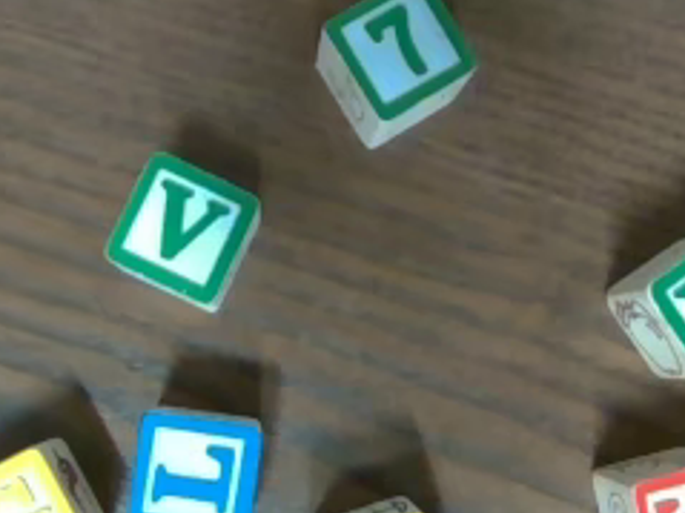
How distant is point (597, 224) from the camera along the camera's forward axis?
275mm

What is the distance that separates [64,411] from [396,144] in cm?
12.1

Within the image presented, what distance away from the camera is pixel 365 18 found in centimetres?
24.4

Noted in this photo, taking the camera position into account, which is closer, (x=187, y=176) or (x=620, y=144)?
(x=187, y=176)

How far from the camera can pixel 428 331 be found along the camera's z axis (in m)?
0.267

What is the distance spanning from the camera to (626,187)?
0.277 m

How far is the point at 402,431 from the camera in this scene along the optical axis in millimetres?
263

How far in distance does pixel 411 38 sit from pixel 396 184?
44 mm

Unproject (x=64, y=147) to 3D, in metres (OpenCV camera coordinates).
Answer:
(-0.079, -0.030, 0.263)

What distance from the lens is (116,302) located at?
25.9 cm

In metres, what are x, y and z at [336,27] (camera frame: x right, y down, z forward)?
(-0.002, -0.057, 0.243)

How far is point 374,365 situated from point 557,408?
0.054 meters

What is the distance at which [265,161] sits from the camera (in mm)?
268

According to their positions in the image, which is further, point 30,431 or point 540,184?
point 540,184

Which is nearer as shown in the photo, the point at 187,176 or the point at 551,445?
the point at 187,176

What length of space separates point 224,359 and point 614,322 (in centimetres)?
11.2

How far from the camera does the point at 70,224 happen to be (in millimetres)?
261

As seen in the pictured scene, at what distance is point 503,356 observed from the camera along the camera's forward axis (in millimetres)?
268

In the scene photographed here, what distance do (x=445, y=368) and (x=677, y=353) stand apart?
6.2 cm

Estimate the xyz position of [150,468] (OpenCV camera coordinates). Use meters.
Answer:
(-0.048, 0.053, 0.226)

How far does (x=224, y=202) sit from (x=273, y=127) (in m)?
0.042
